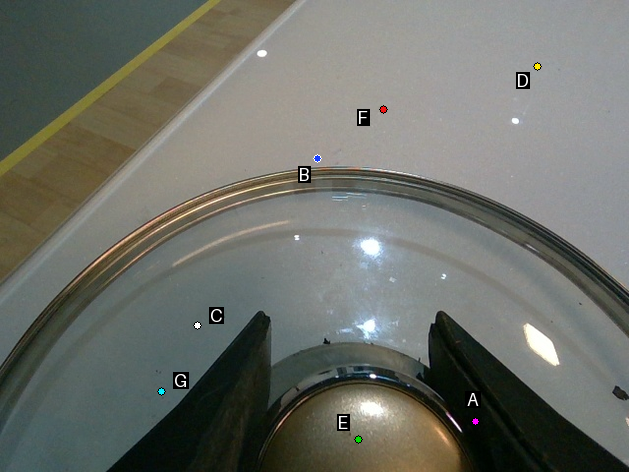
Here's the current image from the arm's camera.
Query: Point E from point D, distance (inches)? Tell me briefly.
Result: Somewhere around 10.7 inches.
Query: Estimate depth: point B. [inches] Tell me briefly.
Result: The camera is 8.0 inches from point B.
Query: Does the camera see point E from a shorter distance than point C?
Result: yes
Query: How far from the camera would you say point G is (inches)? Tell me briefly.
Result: Point G sits about 5.8 inches away.
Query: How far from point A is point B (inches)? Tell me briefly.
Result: Around 6.0 inches.
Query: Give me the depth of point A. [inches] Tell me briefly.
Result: Roughly 3.0 inches from the viewpoint.
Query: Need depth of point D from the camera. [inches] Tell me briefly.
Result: Depth: 9.9 inches.
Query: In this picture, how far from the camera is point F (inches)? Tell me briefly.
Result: Estimated at 8.9 inches.
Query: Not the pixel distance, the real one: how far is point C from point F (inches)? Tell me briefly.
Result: ~6.2 inches
